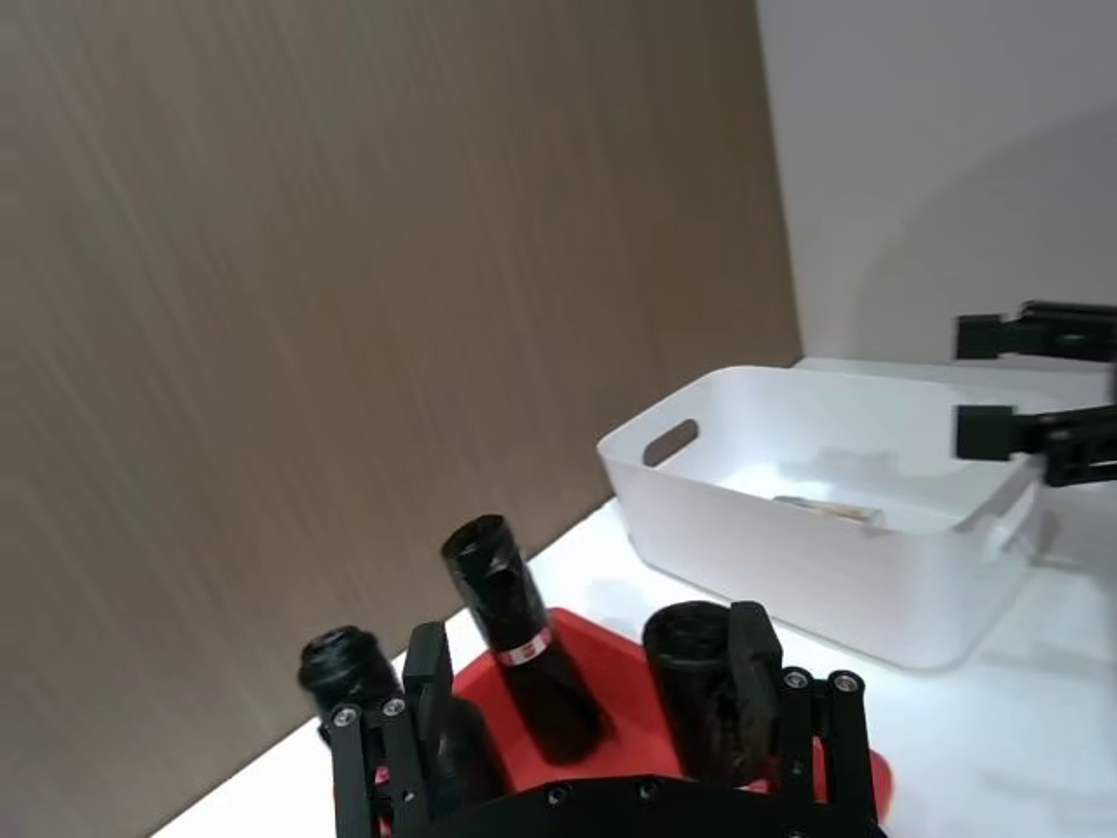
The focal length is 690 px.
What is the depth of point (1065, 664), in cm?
41.7
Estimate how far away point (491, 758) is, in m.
0.279
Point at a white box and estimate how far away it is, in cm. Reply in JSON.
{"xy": [904, 589], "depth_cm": 40.3}
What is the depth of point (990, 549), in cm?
41.6
